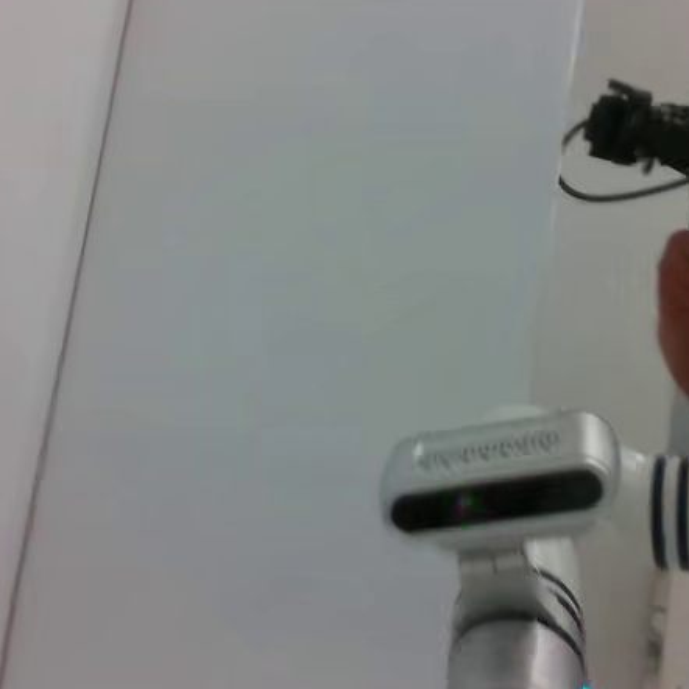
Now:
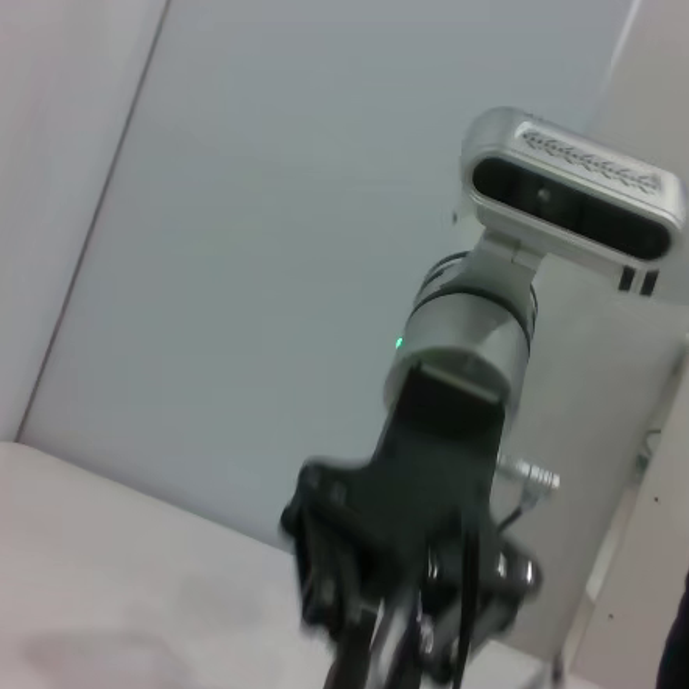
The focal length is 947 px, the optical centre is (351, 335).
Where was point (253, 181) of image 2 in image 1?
[195, 474]
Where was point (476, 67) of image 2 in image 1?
[410, 309]
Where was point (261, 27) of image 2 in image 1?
[176, 310]
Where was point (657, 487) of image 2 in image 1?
[675, 669]
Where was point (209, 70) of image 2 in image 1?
[128, 365]
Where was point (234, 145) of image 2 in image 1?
[168, 439]
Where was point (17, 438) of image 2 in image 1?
out of view
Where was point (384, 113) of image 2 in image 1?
[324, 373]
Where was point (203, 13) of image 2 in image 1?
[112, 307]
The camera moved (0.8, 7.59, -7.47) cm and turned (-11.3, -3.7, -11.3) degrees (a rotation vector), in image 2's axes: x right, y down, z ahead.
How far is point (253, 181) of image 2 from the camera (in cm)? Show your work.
In image 1: (195, 474)
Lens distortion: small
Corrected for the turn = (195, 474) rotated by (11.3, 3.7, 11.3) degrees = (252, 260)
Shift in y = 260 - 181 = 79 px
Pixels from centre = 260 - 335 = -75 px
Depth = (focal length × move down - pixels from centre × move ahead) / shift = (947 × 7.59 - (-75) × (-7.47)) / 79 = (7187.73 - 560.25) / 79 = 6627.48 / 79 = 83.9 cm
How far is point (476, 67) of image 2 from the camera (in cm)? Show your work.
In image 1: (410, 309)
Lens distortion: small
Corrected for the turn = (410, 309) rotated by (11.3, 3.7, 11.3) degrees = (497, 138)
Shift in y = 138 - 67 = 71 px
Pixels from centre = 138 - 335 = -197 px
Depth = (focal length × move down - pixels from centre × move ahead) / shift = (947 × 7.59 - (-197) × (-7.47)) / 71 = (7187.73 - 1471.59) / 71 = 5716.14 / 71 = 80.5 cm
